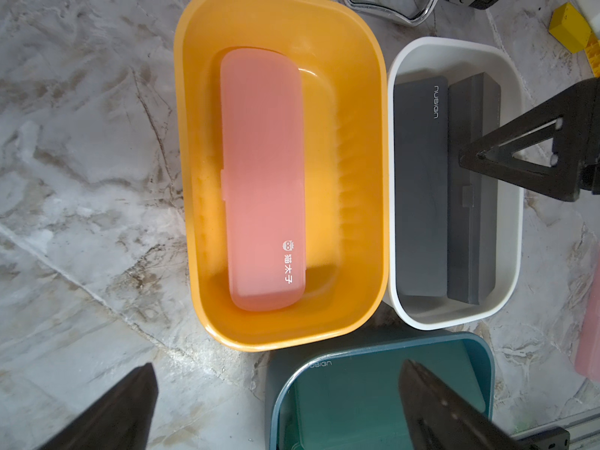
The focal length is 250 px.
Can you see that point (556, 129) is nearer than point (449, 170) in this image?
Yes

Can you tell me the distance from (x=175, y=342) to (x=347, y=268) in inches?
7.11

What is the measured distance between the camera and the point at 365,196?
242mm

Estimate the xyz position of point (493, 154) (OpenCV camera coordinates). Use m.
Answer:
(0.154, -0.053, 0.220)

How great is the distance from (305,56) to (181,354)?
0.935ft

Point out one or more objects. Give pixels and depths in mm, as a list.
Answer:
- smooth pink oblong pencil case [260,183]: 223 mm
- yellow tub [186,156]: 163 mm

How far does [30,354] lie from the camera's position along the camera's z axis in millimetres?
183

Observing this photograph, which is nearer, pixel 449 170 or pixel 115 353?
pixel 115 353

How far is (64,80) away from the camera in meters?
0.19

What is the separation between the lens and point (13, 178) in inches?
6.96

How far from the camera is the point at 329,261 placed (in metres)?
0.28

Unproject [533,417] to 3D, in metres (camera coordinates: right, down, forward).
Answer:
(0.364, 0.282, 0.418)

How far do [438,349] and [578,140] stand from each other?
20.0cm

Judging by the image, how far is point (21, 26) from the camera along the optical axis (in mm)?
177

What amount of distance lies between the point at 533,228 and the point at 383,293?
318mm

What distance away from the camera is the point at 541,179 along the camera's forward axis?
18.7 centimetres

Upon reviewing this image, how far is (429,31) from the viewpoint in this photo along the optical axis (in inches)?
12.40
